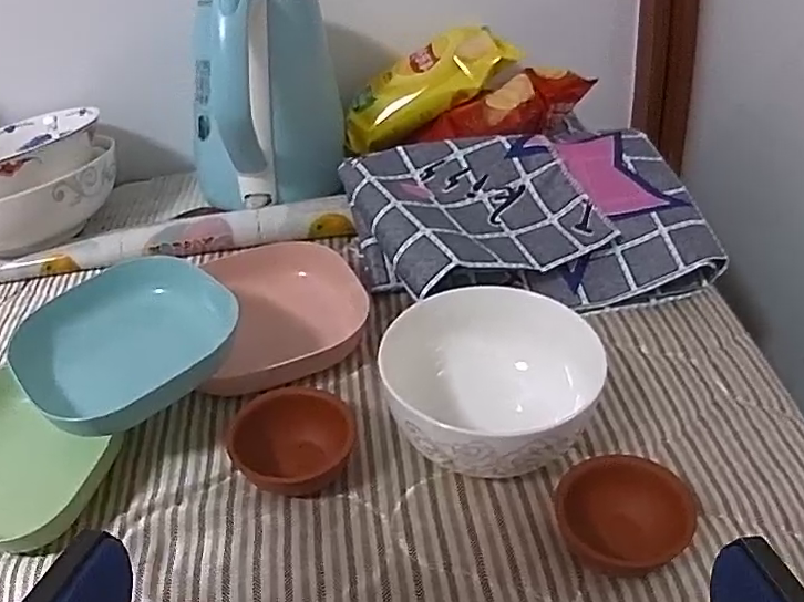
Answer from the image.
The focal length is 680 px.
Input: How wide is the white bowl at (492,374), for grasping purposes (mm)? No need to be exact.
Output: 120 mm wide.
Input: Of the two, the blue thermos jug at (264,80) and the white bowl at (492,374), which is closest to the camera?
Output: The white bowl is closer.
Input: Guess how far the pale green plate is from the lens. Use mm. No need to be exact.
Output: It's about 367 mm away.
